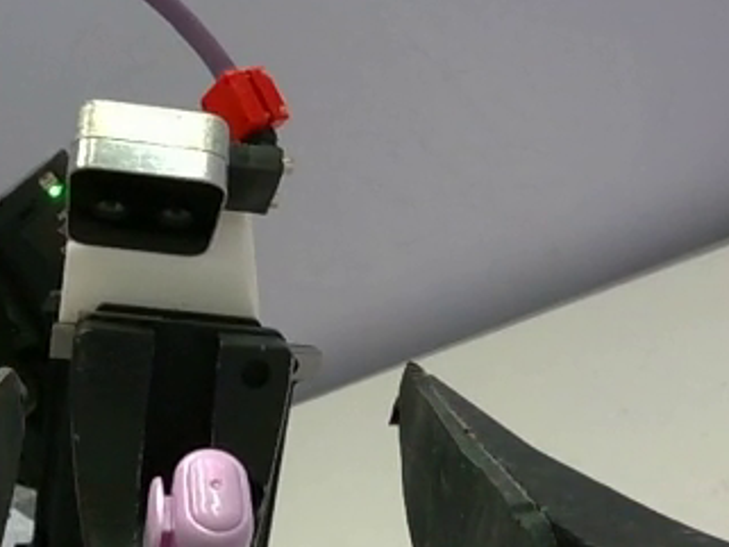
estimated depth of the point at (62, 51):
68.7 cm
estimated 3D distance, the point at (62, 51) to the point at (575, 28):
44.9 cm
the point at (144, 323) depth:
24.2 cm
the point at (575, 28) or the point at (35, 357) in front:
the point at (35, 357)
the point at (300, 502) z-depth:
77.7 cm
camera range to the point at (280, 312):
87.6 cm
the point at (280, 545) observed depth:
74.3 cm
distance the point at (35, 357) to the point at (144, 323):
11.2 cm
